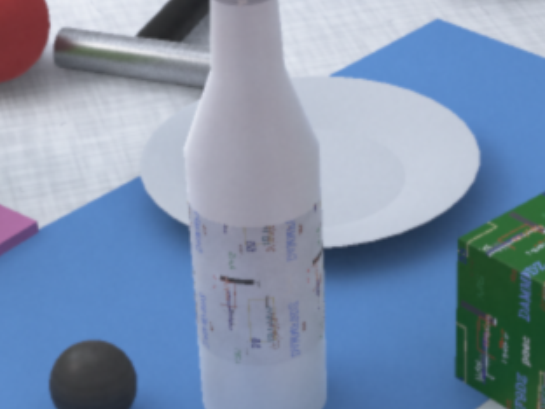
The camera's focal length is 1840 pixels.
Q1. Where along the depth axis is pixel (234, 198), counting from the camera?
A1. 31.2 in.

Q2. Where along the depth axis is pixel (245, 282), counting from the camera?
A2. 32.1 in.

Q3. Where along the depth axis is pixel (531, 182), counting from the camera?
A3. 41.1 in.

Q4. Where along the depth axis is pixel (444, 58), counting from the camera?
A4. 46.3 in.

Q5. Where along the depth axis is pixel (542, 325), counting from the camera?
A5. 32.5 in.

